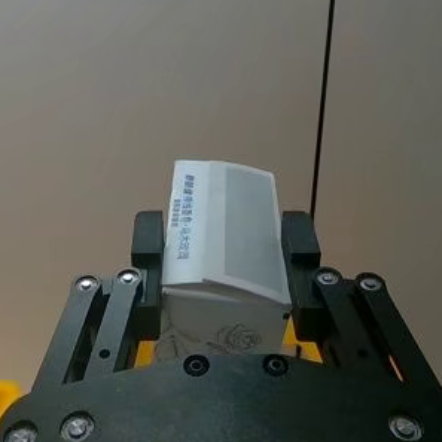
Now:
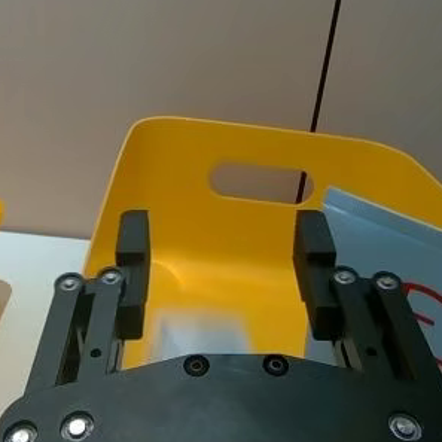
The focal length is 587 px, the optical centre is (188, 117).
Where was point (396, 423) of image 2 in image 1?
on the gripper
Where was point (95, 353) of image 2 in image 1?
on the gripper
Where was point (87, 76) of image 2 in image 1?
[97, 261]
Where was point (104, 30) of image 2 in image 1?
[113, 221]
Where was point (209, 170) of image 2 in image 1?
hidden
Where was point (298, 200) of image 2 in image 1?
hidden
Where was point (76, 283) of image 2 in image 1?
on the gripper
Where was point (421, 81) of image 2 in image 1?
[398, 253]
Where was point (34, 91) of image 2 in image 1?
[51, 276]
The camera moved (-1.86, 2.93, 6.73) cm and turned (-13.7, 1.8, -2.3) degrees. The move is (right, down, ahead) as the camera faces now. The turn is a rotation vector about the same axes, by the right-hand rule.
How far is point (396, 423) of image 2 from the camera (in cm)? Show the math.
Match in image 1: it moves with the camera, so can't triangulate
Depth by eye ≈ 10.6 cm
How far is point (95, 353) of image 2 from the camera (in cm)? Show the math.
Match in image 1: it moves with the camera, so can't triangulate
Depth by eye ≈ 13.3 cm
